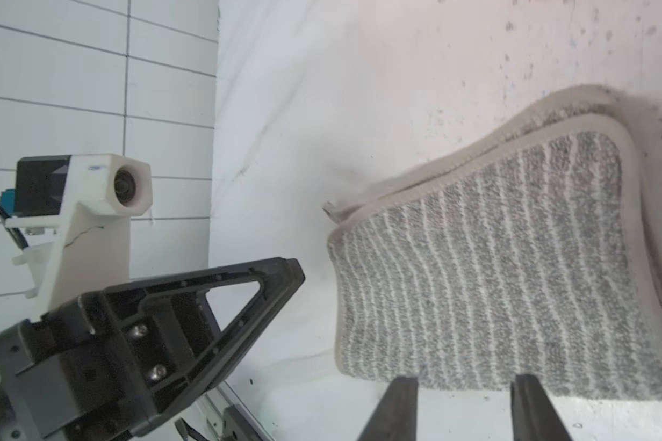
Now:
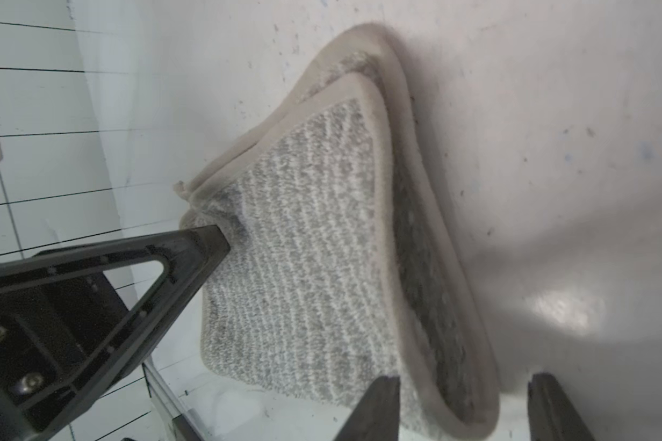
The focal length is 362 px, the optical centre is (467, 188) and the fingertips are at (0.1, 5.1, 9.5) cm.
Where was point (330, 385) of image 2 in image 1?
[516, 368]
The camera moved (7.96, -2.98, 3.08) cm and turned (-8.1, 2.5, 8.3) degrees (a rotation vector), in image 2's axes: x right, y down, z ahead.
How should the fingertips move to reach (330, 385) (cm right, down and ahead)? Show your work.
Match in image 1: (516, 368)
Lens distortion: small
Corrected for the turn = (516, 368) rotated by (8.1, -2.5, -8.3) degrees = (518, 300)
Parallax in x = 518 − 330 = 188 px
Pixels from centre = 518 − 467 = 51 px
Depth = (focal length × move right − pixels from centre × move ahead) / parallax = (362 × 7.96 − 51 × 3.08) / 188 = (2881.52 − 157.08) / 188 = 2724.44 / 188 = 14.5 cm
Right of the camera ≈ -5.5 cm
Down from the camera ≈ 7.4 cm
From the fingertips = (right, down, depth) − fingertips = (-5.5, 7.4, 14.5) − (0.1, 5.1, 9.5) = (-5.6, 2.3, 5.0) cm
Would closing now pinch that exact spot? no
